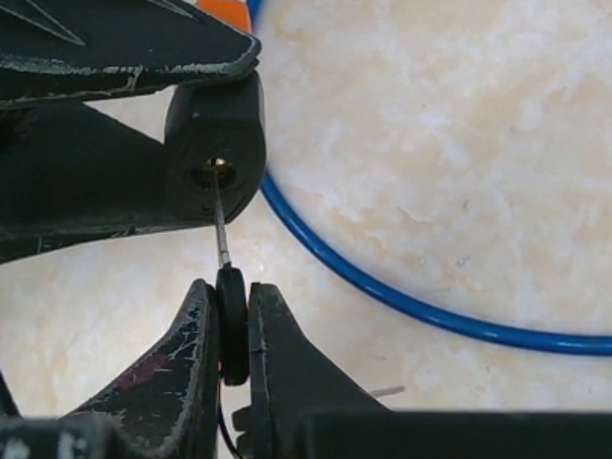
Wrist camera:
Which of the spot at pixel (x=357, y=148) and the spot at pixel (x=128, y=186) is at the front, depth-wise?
the spot at pixel (x=128, y=186)
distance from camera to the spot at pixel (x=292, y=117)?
49.8 cm
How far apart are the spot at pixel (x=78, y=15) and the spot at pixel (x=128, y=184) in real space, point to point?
5.2 cm
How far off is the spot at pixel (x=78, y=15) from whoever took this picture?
14.4 cm
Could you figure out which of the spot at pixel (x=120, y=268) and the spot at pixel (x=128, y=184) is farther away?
the spot at pixel (x=120, y=268)
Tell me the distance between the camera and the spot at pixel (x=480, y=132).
45.4 cm
